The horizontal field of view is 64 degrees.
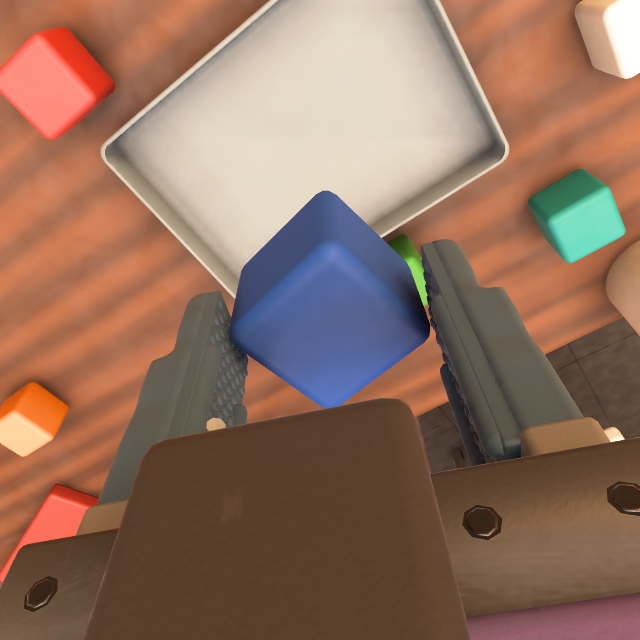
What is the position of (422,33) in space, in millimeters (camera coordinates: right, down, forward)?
(64, -178, 318)

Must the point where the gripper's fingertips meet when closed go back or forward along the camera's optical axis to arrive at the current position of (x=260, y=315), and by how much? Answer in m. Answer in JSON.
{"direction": "back", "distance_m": 0.019}

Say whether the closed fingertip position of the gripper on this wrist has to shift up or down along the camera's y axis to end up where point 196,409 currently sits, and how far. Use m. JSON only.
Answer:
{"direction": "down", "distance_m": 0.024}

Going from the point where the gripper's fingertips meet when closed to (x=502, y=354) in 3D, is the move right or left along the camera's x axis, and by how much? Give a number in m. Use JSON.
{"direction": "right", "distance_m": 0.033}

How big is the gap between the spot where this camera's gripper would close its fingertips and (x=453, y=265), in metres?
0.042

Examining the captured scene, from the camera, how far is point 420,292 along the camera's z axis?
0.377 meters

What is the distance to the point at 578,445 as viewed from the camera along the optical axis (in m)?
0.080

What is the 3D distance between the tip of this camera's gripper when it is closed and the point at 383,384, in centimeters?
34.0

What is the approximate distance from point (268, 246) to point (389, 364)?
54mm

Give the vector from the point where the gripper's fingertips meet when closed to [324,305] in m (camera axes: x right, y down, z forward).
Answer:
(-0.001, 0.001, -0.021)

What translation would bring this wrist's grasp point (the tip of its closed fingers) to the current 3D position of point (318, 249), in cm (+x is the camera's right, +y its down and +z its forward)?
(-0.3, -1.3, -2.8)

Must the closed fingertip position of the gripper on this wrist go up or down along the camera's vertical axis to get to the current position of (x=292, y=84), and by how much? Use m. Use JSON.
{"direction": "up", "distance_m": 0.148}

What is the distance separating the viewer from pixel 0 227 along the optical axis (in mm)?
386

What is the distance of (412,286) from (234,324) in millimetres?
56

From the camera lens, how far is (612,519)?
0.061 metres

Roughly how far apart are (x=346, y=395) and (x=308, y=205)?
6.0 centimetres

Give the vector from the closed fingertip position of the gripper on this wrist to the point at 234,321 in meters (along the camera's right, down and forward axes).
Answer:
(-0.027, 0.005, -0.014)

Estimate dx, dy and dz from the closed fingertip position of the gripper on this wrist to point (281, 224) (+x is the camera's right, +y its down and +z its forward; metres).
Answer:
(-0.032, -0.068, 0.229)

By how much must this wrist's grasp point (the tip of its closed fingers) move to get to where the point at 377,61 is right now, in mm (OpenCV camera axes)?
(34, -160, 168)

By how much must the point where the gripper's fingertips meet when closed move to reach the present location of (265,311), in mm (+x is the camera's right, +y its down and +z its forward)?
(-17, 2, -20)
